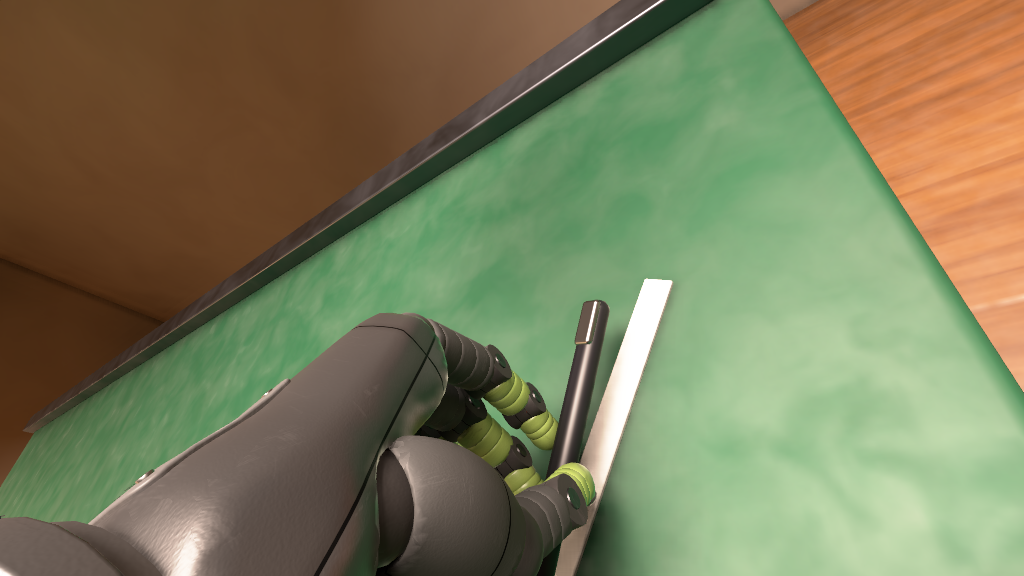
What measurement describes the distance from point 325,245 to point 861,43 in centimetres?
130.5

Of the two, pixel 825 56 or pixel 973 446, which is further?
pixel 825 56

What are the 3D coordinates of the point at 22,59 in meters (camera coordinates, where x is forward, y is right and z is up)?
(1.445, -1.526, 0.713)

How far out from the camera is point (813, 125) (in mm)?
221

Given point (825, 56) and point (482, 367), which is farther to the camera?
point (825, 56)

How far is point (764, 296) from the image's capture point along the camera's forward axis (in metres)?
0.20

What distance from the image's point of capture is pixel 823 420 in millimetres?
162

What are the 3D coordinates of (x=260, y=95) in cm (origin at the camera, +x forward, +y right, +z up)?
(152.5, -82.8, 63.3)

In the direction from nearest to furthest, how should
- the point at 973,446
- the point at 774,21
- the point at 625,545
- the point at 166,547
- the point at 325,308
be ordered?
the point at 166,547, the point at 973,446, the point at 625,545, the point at 774,21, the point at 325,308

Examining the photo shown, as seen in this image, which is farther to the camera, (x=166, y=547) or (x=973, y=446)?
(x=973, y=446)

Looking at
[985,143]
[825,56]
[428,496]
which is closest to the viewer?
[428,496]

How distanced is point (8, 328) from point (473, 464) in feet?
10.53

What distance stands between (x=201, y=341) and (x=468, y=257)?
1.722ft

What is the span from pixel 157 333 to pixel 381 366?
0.85 m

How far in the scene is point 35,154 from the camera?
1.75m

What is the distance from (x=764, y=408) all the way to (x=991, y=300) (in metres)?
0.86

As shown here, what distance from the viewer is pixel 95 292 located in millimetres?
2514

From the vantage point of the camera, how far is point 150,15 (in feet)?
4.36

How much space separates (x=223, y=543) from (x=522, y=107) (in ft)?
1.22

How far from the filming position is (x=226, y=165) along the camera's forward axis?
1.77 m

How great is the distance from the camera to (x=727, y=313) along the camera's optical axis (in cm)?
20.3

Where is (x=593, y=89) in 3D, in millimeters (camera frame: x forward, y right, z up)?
(353, 62, 151)

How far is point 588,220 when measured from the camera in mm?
286
